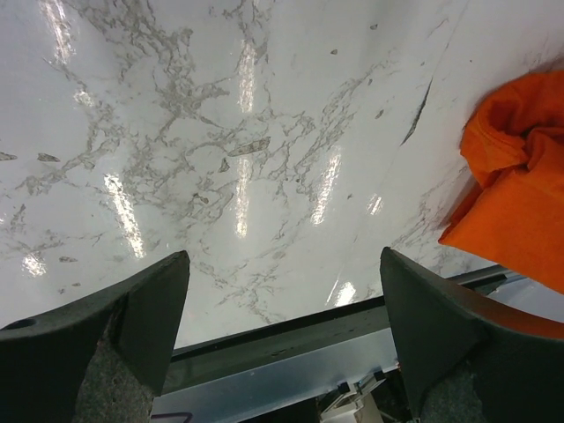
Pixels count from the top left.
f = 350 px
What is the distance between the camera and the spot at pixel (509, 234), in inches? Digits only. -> 11.9
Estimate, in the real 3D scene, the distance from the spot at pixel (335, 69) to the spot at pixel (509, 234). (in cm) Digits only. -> 22.7
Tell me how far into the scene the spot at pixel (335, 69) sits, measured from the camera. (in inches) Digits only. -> 7.3
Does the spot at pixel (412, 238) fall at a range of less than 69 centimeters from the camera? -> Yes.
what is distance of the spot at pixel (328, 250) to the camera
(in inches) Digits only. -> 13.4
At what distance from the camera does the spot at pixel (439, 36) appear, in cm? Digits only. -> 19.1
